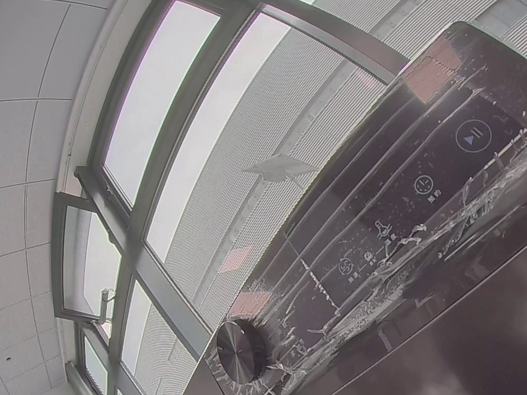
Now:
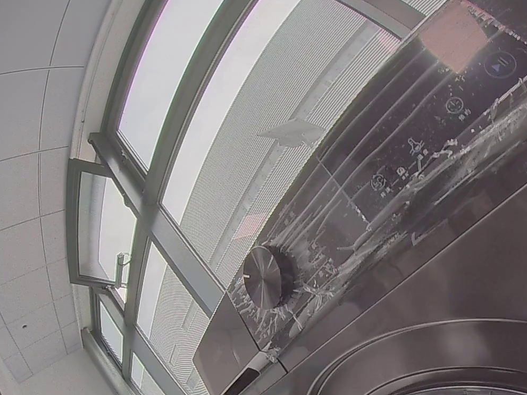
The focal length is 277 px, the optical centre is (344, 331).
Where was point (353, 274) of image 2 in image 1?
[325, 355]
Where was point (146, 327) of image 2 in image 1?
[131, 364]
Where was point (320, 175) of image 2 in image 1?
[288, 253]
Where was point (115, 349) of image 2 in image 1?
[100, 385]
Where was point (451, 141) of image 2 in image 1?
[420, 226]
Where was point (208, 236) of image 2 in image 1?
[192, 272]
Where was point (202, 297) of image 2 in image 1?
[186, 337]
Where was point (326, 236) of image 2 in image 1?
[296, 316]
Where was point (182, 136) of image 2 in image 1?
[166, 174]
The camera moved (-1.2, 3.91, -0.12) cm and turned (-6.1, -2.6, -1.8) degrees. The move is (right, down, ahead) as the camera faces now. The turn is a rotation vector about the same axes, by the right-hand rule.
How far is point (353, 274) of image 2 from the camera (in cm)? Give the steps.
In image 1: (325, 355)
Lens distortion: small
Without the rotation = (325, 355) rotated by (6.1, 2.6, 1.8) degrees = (337, 325)
Shift in y = 325 - 274 = 51 px
Pixels from centre = 325 - 331 = -6 px
Depth = (focal length * move down - pixels from centre * move ahead) / shift = (277 * 3.91 - (-6) * (-0.12)) / 51 = (1083.07 - 0.72) / 51 = 1082.35 / 51 = 21.2 cm
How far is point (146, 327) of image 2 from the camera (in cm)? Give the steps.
In image 1: (131, 364)
Lens distortion: too large to triangulate
Depth ≈ 224.7 cm
